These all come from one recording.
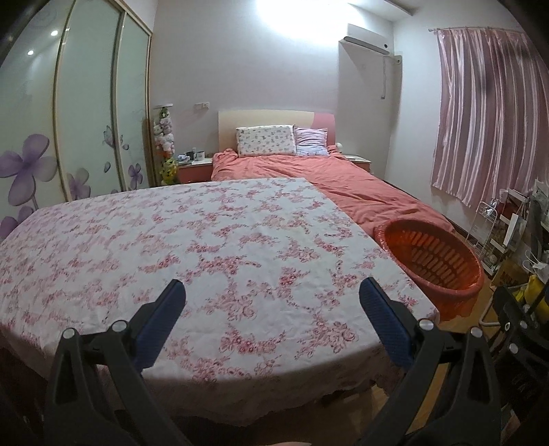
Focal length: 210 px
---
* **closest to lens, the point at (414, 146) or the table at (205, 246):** the table at (205, 246)
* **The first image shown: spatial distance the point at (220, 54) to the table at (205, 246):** 2.5 metres
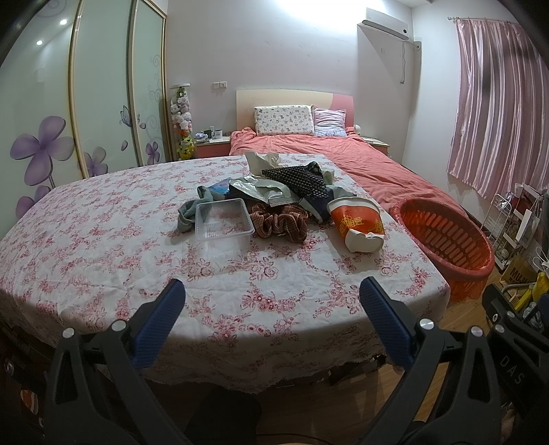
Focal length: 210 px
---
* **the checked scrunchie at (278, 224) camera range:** 0.3 metres
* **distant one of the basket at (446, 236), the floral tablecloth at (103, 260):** the basket
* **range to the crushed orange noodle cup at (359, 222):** 0.3 metres
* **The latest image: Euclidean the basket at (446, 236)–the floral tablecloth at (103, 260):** 0.7 metres
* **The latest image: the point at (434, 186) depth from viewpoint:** 1.1 metres
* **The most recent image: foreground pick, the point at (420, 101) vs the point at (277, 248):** the point at (277, 248)
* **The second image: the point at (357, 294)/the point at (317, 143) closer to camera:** the point at (357, 294)
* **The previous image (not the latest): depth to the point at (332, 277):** 0.3 metres
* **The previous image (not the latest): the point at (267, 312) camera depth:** 0.2 metres
